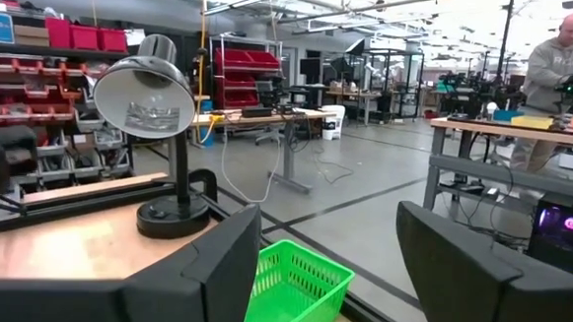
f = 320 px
- At what distance from the camera does the spot at pixel x=109, y=145 appear (m)? Digits only.
= 2.03
- As seen in the photo, which lies farther from the camera: the spot at pixel x=29, y=100 or the spot at pixel x=186, y=90?
= spot at pixel x=29, y=100
- How far does the spot at pixel x=354, y=246 sit from the spot at pixel x=283, y=185 (m)? Digits only.
= 1.29
- Depth of the spot at pixel x=283, y=185 from the viewer (m)? Digits only.
= 3.27
- Along the viewing direction, how far away is the spot at pixel x=554, y=150 (m)? Digits only.
= 2.23
- Depth reading at the spot at pixel x=354, y=246 (m)? Digits only.
= 2.12
- Give me the depth of the spot at pixel x=209, y=263. Answer in m. Digits only.
= 0.06
- What's the length of the vector from the spot at pixel x=109, y=145 to the spot at pixel x=554, y=150 (m)? Digits only.
= 3.07
